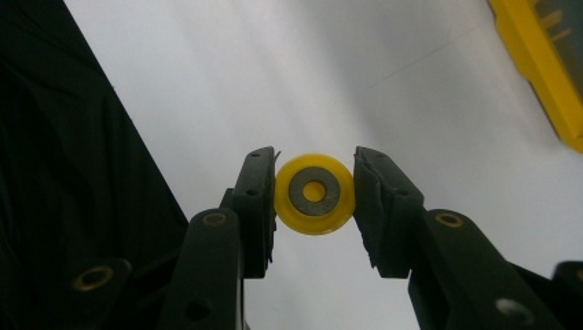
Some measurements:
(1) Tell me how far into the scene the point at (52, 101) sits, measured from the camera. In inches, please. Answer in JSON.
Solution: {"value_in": 13.8}
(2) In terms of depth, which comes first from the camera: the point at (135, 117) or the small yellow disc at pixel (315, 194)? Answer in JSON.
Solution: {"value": "small yellow disc at pixel (315, 194)"}
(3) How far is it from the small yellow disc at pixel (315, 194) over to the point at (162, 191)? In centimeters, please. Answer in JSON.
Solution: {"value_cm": 29.2}
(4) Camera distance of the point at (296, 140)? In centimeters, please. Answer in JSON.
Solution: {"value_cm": 28.5}
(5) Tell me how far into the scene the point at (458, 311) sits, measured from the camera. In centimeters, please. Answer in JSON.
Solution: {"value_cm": 5.0}
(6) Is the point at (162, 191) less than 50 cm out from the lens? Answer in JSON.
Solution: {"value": true}
